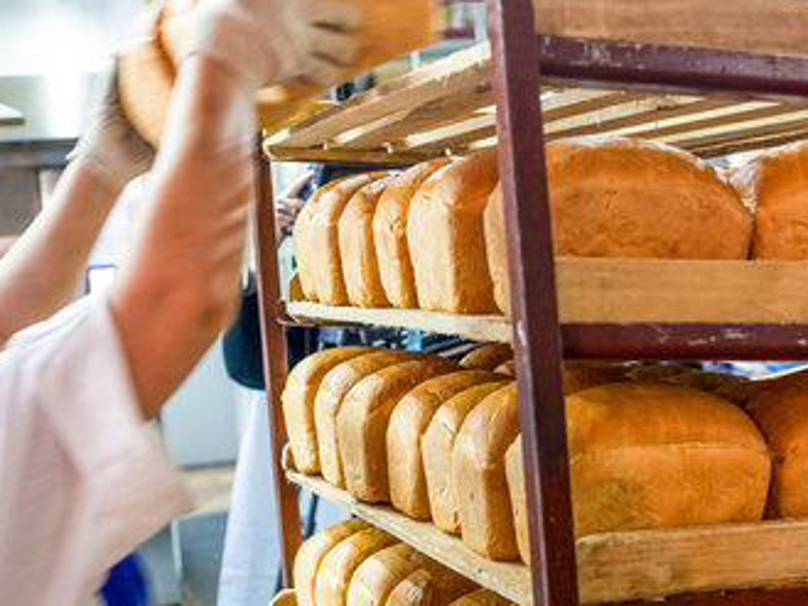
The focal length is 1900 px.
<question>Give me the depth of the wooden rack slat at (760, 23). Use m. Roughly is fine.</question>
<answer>1.6</answer>
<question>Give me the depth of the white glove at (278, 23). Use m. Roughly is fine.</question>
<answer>1.6</answer>
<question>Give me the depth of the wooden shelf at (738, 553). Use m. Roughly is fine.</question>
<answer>1.6</answer>
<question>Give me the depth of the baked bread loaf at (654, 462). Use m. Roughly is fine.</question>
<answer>1.7</answer>
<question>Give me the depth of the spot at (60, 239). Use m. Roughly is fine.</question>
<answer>1.9</answer>
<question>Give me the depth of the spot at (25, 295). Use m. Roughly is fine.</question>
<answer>1.9</answer>
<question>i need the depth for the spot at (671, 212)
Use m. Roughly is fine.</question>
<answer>1.7</answer>
